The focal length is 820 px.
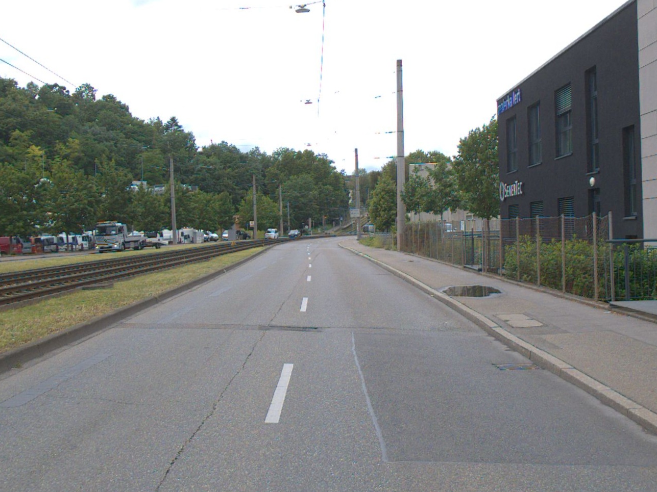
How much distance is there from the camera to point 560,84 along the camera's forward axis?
3012cm

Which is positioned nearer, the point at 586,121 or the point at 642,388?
the point at 642,388

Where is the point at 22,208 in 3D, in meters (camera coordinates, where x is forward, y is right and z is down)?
(68.50, -25.55, -2.98)

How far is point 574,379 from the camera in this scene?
8.70 meters

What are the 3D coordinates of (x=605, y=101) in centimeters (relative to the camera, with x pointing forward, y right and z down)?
(2552, 858, -426)

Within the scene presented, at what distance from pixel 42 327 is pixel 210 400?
17.6 feet

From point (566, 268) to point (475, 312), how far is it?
722 centimetres

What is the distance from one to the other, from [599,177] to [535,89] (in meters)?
8.28

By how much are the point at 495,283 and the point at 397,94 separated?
117 feet

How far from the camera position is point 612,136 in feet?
82.3

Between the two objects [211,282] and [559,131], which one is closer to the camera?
[211,282]

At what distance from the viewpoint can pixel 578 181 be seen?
1120 inches

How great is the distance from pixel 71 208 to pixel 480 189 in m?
40.0

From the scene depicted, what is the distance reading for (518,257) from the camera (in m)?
21.3

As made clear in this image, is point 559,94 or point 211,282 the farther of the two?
point 559,94

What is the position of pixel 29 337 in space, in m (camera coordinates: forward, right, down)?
(10.84, -3.94, 1.15)

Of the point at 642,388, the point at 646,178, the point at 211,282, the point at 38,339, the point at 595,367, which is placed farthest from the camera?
the point at 211,282

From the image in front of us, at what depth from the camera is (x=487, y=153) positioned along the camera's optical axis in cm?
5624

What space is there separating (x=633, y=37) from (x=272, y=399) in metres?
19.3

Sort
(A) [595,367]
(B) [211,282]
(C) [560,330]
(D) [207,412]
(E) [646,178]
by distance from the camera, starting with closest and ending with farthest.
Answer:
1. (D) [207,412]
2. (A) [595,367]
3. (C) [560,330]
4. (E) [646,178]
5. (B) [211,282]

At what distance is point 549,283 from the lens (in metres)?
20.9

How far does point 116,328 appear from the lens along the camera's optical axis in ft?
42.5

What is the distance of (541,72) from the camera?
32529 millimetres
